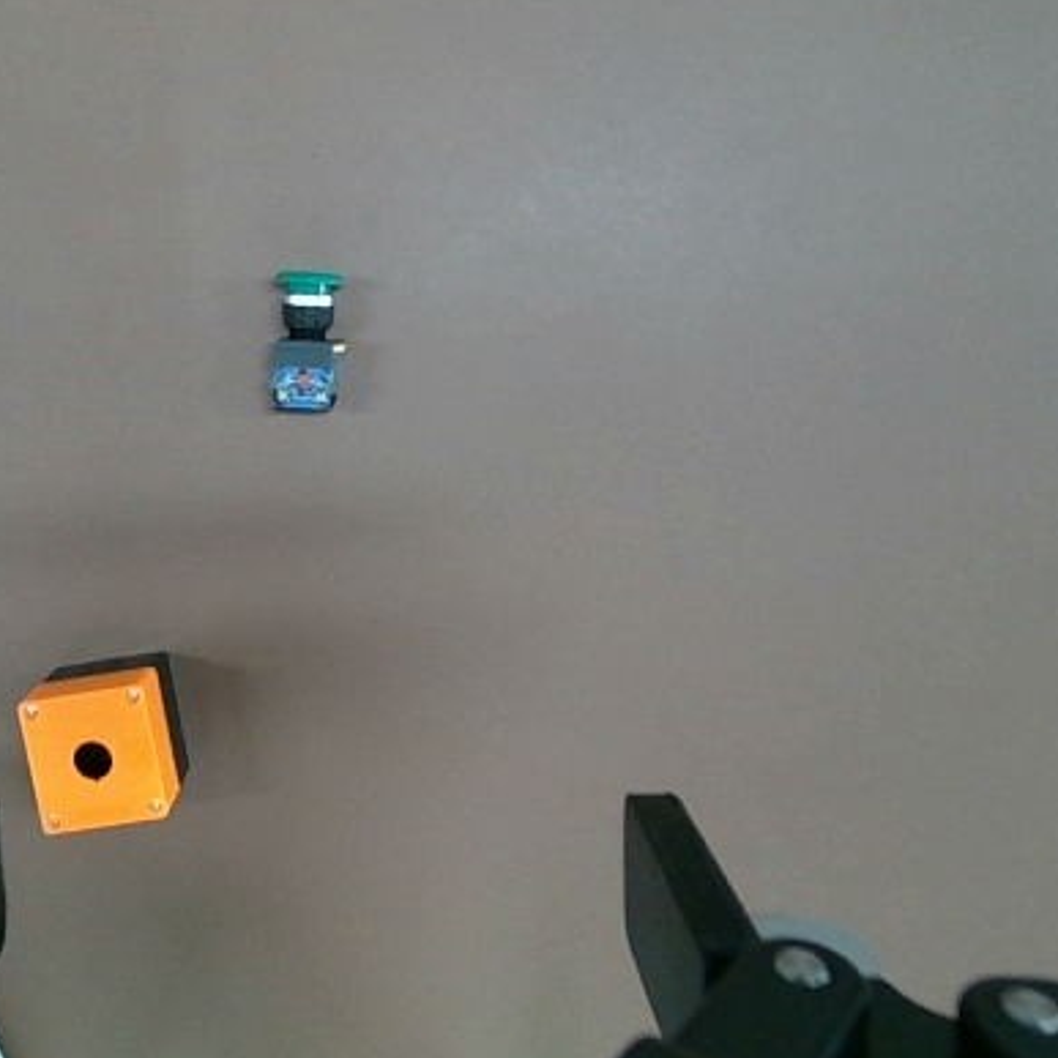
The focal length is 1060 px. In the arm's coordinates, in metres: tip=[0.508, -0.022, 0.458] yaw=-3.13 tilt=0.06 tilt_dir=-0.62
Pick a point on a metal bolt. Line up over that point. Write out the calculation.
Metal bolt: pixel (1029, 1007)
Going straight down, the gripper lands at: (397, 468)
Error right in the image ~ 0.072 m
Error up in the image ~ 0.011 m (as if seen from straight overhead; perspective puts the point's pixel below the landing spot)
Image right, in the arm's axes = (cos(yaw), sin(yaw)) = (cos(-3.13), sin(-3.13)) = (-1.000, -0.012)
Image up, in the arm's axes = (-sin(yaw), cos(yaw)) = (0.012, -1.000)
Move = error right * image right + error up * image up = 0.072 * (-1.000, -0.012) + 0.011 * (0.012, -1.000) = (-0.072, -0.012) m
Target = tip + move = (0.508, -0.022) + (-0.072, -0.012) = (0.436, -0.034) m
Distance to move = sqrt((-0.072)**2 + (-0.012)**2) = 0.073 m
Lined up before the move (within 0.02 m)? 0.073 >= 0.02, so no
